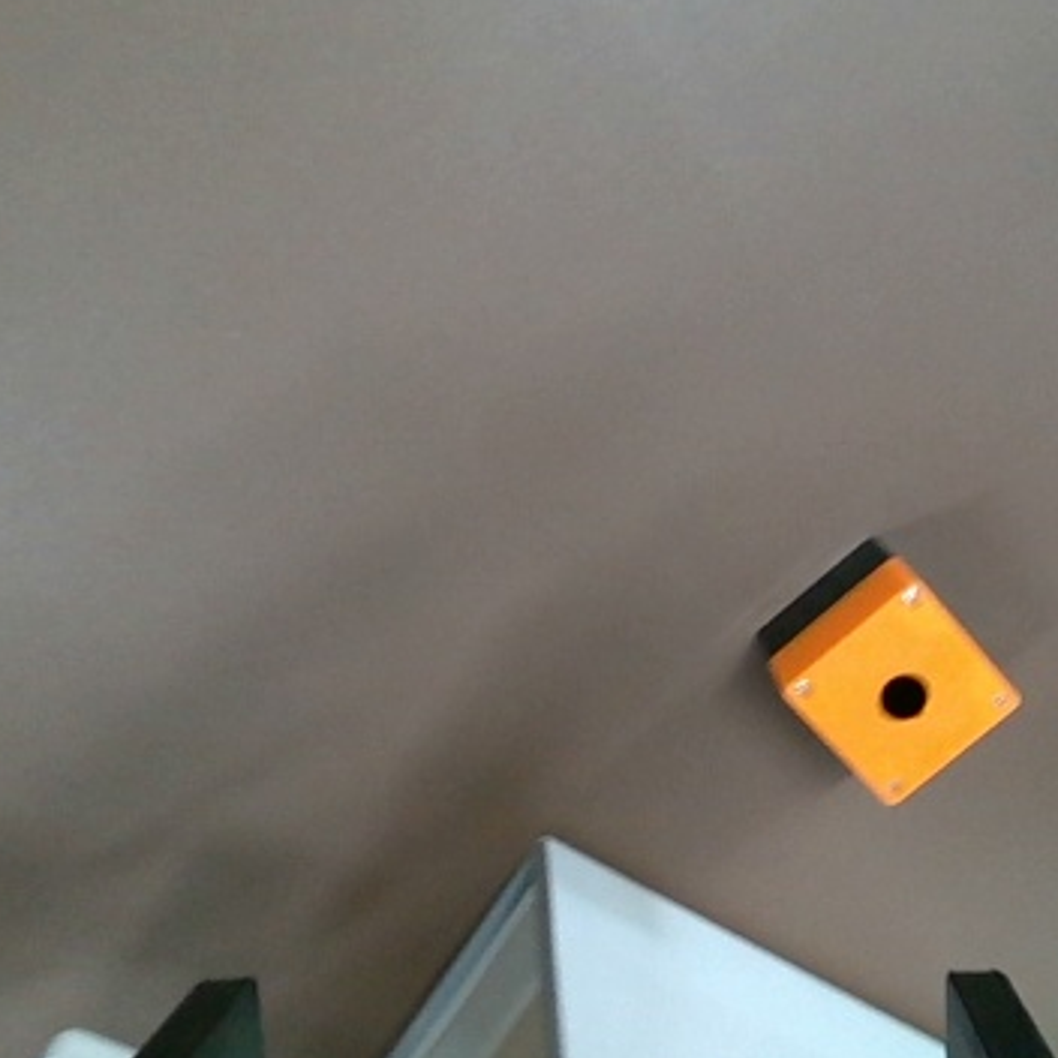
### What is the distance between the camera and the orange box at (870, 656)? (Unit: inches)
Around 18.9 inches

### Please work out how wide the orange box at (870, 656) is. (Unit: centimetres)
Around 9.8 centimetres

